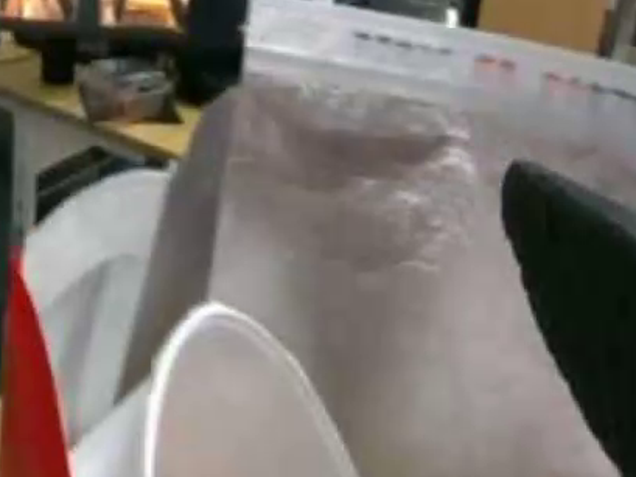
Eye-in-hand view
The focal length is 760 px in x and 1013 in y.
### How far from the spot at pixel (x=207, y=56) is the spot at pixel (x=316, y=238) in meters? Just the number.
1.004

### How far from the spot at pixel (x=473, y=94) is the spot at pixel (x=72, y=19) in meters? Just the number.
1.011

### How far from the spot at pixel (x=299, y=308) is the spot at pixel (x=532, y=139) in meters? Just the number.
0.142

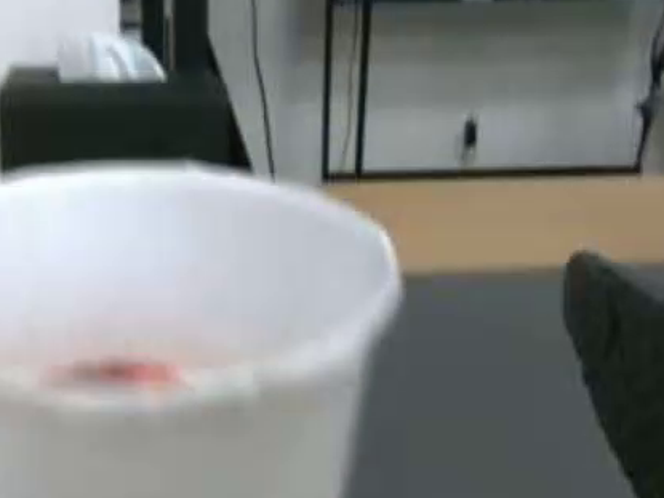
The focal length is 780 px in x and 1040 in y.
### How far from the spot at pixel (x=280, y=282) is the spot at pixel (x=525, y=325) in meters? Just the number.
0.237

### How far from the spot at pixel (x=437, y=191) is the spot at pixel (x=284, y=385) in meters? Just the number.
0.628

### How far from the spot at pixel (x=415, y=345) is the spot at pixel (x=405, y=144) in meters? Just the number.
2.883

